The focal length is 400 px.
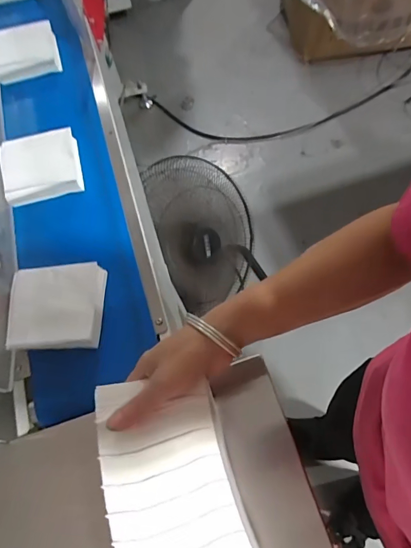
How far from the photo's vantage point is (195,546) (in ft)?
1.02

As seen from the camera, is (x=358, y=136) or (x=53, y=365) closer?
(x=53, y=365)

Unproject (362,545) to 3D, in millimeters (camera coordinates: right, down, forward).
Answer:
(435, 748, 1018)

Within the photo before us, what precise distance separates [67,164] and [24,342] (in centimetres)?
26.6

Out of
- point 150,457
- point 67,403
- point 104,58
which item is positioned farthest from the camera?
point 104,58

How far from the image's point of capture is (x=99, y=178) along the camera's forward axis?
2.042 feet

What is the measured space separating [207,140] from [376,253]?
1.59 metres

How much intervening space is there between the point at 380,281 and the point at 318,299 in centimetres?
6.4

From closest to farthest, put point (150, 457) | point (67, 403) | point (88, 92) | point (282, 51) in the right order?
point (150, 457)
point (67, 403)
point (88, 92)
point (282, 51)

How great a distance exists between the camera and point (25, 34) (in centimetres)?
75.8

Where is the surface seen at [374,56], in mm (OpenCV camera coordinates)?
(815, -1029, 1864)

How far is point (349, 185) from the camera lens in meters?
1.59

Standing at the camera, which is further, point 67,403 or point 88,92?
point 88,92

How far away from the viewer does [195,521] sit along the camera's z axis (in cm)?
31.9

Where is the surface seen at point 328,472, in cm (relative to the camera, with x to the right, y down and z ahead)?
(37.7, 60.4, 114.3)

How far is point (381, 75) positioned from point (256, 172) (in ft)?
2.64

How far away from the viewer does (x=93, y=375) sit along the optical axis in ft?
1.68

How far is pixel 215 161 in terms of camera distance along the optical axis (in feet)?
5.48

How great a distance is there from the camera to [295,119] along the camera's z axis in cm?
191.3

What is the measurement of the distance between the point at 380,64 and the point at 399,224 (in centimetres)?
197.1

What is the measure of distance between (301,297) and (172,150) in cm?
158.9

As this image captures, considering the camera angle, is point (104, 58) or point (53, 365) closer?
point (53, 365)

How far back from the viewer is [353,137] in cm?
172.7
